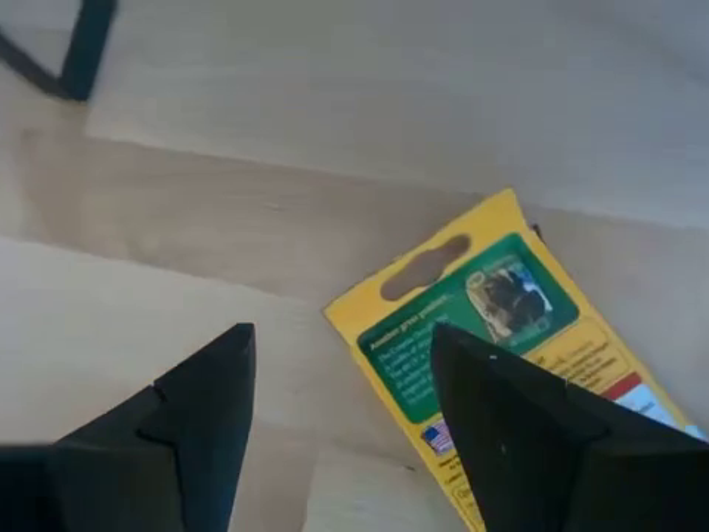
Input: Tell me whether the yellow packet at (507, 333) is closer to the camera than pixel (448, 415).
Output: nope
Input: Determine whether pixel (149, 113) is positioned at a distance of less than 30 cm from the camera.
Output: yep
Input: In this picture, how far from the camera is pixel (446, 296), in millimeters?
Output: 155 mm
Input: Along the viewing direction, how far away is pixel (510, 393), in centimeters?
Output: 7.7 cm
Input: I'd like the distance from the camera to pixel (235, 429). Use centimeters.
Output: 8.3 cm
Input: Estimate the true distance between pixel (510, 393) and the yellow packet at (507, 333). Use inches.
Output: 3.1 in
